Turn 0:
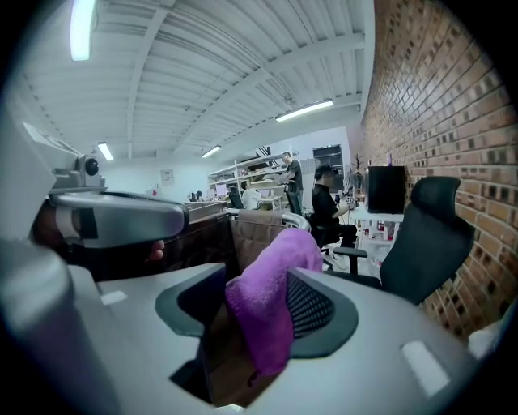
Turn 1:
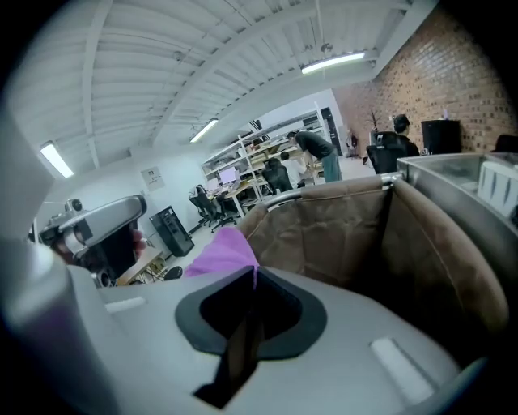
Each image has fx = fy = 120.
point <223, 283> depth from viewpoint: 0.07 m
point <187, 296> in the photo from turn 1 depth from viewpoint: 0.05 m
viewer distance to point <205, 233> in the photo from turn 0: 0.44 m
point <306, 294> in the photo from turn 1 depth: 0.06 m
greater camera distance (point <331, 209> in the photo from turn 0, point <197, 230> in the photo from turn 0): Point <331, 209> in the photo from turn 0
